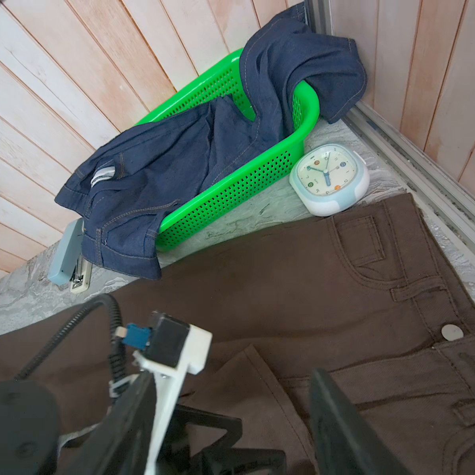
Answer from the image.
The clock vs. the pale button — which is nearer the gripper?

the pale button

